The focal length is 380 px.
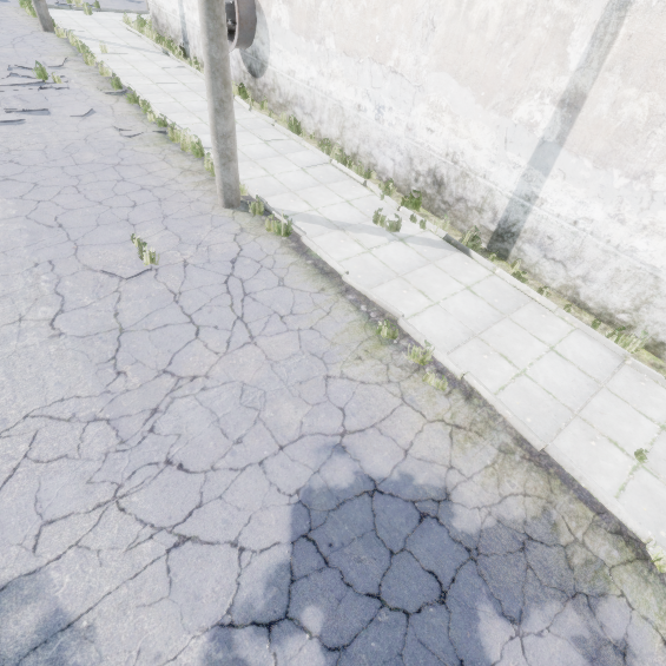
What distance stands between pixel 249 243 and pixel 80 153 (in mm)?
5590

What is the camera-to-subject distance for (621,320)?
23.4 feet

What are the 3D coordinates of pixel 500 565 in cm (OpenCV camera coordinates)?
(189, 262, 411)

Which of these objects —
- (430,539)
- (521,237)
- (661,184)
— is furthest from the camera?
(521,237)

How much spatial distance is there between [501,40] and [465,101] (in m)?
1.18

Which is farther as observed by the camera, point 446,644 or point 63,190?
point 63,190

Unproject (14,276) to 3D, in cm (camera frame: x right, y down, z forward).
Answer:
(-525, -92, 651)

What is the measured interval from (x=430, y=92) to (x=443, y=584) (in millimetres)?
9491

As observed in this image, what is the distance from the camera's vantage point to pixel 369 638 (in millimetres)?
3552

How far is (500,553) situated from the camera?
165 inches

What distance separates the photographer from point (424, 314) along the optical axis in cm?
695

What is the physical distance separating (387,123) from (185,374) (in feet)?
27.3

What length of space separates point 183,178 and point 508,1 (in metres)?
7.69

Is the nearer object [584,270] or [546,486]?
[546,486]

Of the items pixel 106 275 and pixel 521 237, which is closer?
pixel 106 275

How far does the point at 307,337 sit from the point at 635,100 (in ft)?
21.2

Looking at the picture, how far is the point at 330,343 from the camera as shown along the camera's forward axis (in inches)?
245

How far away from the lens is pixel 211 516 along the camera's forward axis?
4186 millimetres

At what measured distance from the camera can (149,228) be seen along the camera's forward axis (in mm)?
7928

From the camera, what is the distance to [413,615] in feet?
12.2

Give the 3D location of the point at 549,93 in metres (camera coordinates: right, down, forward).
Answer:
(3.95, -4.34, 6.79)

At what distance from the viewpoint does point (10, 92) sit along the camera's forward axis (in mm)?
11968

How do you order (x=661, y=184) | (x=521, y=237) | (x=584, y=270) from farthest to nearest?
(x=521, y=237) > (x=584, y=270) > (x=661, y=184)
